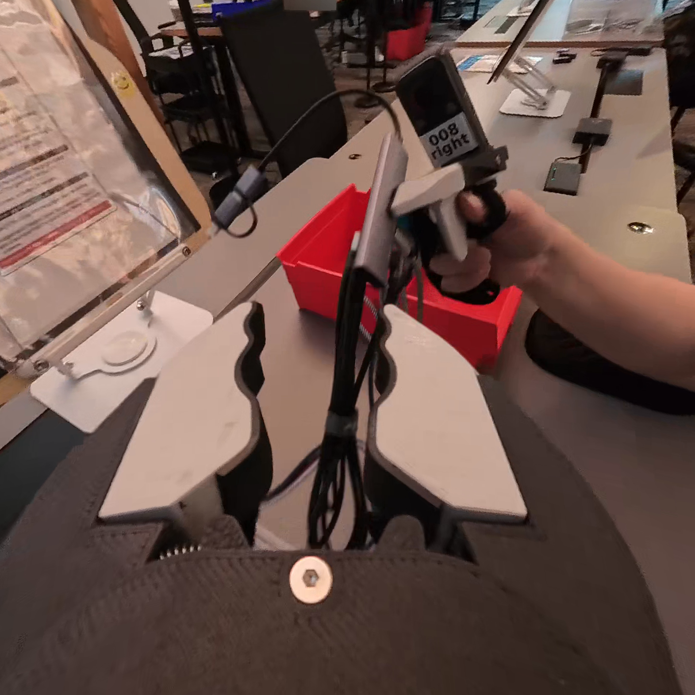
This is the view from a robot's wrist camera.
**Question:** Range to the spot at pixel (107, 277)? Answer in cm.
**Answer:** Estimated at 36 centimetres.

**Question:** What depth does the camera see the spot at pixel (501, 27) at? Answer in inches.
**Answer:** The depth is 65 inches.

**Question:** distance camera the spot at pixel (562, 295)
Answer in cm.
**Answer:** Roughly 34 centimetres from the viewpoint.

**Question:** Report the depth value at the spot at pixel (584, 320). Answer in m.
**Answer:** About 0.35 metres.

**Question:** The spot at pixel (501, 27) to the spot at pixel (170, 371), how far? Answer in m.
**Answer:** Roughly 2.30 metres in a straight line.

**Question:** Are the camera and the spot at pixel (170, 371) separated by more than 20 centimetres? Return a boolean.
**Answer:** false

